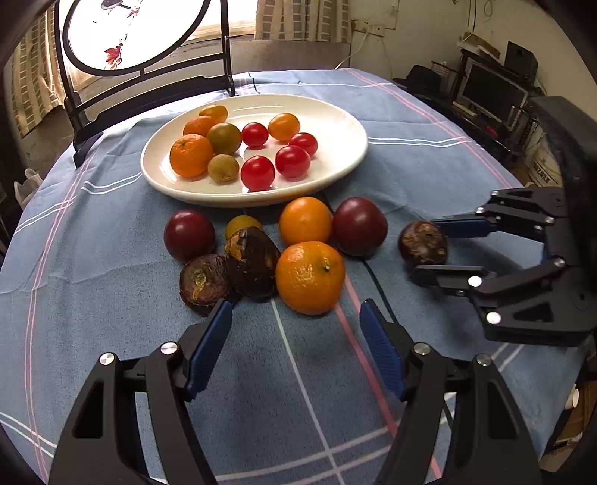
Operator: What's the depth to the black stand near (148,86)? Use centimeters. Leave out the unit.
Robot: 72.3
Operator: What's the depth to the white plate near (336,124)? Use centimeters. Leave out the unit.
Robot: 26.6
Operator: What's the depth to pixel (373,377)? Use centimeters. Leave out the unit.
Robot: 11.3
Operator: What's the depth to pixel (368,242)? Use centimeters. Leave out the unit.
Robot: 15.0
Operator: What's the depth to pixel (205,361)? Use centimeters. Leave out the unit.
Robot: 7.7
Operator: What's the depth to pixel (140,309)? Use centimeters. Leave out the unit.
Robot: 13.3
